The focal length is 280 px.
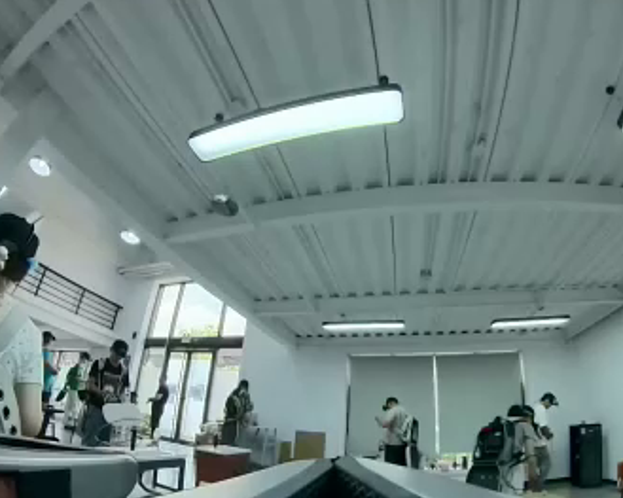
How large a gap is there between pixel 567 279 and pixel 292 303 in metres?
3.863

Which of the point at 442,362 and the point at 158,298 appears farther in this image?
the point at 158,298

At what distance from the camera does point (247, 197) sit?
255.3 cm

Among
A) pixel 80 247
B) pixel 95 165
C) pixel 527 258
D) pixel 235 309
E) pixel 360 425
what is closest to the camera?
pixel 95 165

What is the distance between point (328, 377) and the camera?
5.213m

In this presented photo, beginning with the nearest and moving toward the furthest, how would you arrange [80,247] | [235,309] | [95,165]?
[95,165] → [235,309] → [80,247]

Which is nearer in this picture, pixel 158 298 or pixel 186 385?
pixel 186 385

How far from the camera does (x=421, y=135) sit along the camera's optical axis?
1857 mm

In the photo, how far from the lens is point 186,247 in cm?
304.6

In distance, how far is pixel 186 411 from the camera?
18.378 feet

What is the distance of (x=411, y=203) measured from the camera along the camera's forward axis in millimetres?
2104

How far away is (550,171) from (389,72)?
142.0cm

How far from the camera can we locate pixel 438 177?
212.0cm

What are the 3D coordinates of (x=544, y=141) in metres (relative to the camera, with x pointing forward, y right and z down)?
(1.636, 1.555, -0.833)

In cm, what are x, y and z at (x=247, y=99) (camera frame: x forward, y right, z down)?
(179.2, -40.7, -95.6)

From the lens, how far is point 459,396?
4525mm

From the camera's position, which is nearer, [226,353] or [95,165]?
[95,165]

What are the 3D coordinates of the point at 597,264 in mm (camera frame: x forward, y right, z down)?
(2556, 3421, -28)

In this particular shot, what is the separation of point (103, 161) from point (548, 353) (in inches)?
282.87

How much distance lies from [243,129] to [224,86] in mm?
416

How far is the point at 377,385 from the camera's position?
16.440 feet

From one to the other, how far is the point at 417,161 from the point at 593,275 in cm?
305.7

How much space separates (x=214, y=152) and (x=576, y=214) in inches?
117.59
